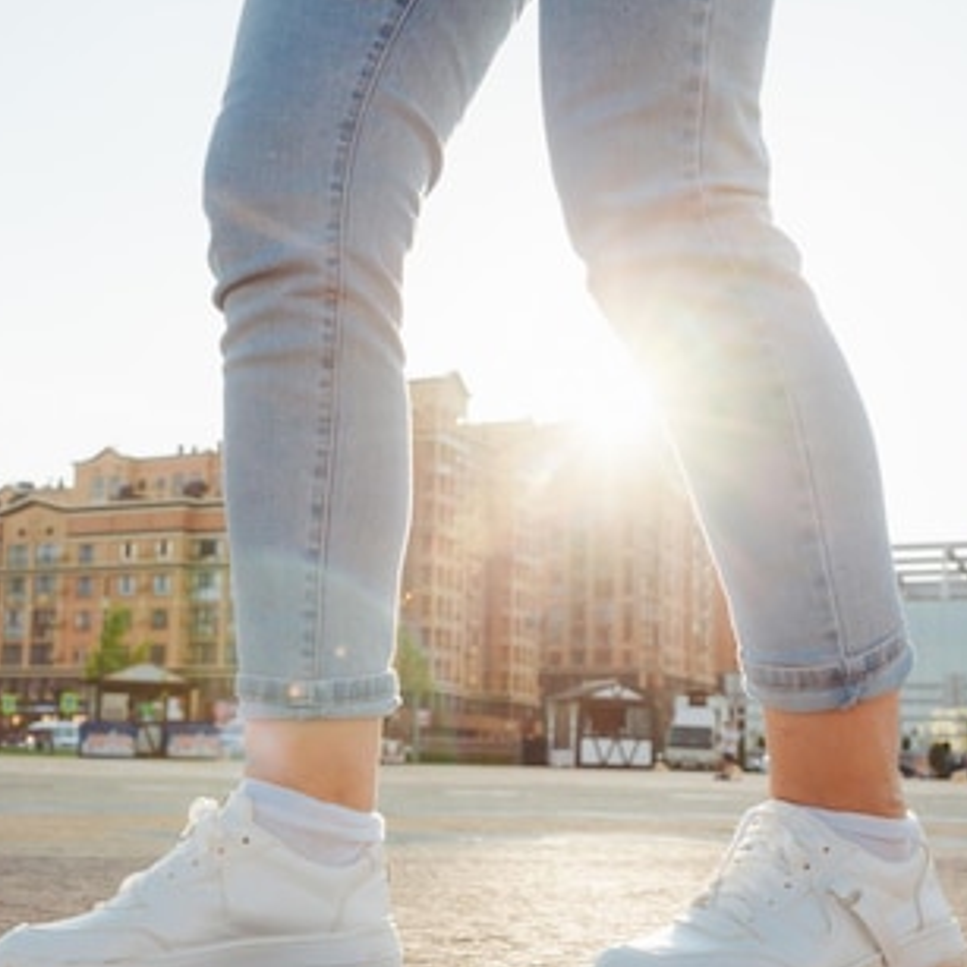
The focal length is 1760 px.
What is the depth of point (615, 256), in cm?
114.7
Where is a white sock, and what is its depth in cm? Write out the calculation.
Location: (313, 823)
Edges: (240, 789), (382, 842)
Span in the image = √((382 − 240)² + (842 − 789)²) = 152 px
True span ≈ 9.3 cm
Depth = focal length × true span ÷ span in the image = 1760 × 9.3 ÷ 152 = 107.7 cm
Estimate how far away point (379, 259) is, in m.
1.186
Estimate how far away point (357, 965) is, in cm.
107.2
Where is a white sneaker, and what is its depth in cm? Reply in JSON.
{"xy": [212, 924], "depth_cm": 103.2}
